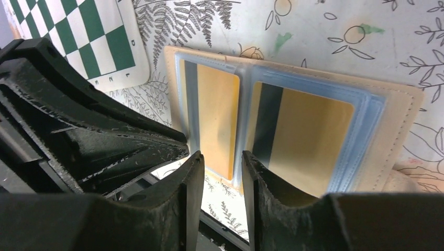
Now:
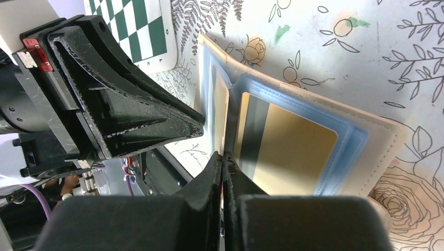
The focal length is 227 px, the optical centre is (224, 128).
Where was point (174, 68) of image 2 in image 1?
[146, 82]
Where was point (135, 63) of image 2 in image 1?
[93, 80]
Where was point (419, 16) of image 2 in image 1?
[438, 22]
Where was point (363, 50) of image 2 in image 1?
[378, 57]
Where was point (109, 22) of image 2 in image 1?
[47, 33]
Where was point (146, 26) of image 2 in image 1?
[103, 37]
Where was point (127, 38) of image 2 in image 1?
[77, 51]
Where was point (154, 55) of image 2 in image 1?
[117, 69]
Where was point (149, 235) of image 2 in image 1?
on the gripper
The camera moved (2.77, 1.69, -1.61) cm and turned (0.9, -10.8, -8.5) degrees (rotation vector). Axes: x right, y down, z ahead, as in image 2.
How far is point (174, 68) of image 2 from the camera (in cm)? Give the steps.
Same point in image 1: (146, 82)
Lens distortion: small
Corrected for the turn = (146, 82) rotated by (-0.9, 10.8, 8.5) degrees = (198, 80)
Shift in x = 198 − 174 = 24 px
Pixels from centre = 198 − 224 = -26 px
Depth = (focal length × move right − pixels from centre × move ahead) ÷ shift = (227 × 2.77 − (-26) × (-1.61)) ÷ 24 = (628.79 − 41.86) ÷ 24 = 586.93 ÷ 24 = 24.5 cm
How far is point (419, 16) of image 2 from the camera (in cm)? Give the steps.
Same point in image 1: (438, 22)
Lens distortion: small
Corrected for the turn = (438, 22) rotated by (-0.9, 10.8, 8.5) degrees = (554, 45)
Shift in x = 554 − 419 = 135 px
Pixels from centre = 554 − 224 = 330 px
Depth = (focal length × move right − pixels from centre × move ahead) ÷ shift = (227 × 2.77 − 330 × (-1.61)) ÷ 135 = (628.79 − (-531.3)) ÷ 135 = 1160.09 ÷ 135 = 8.6 cm
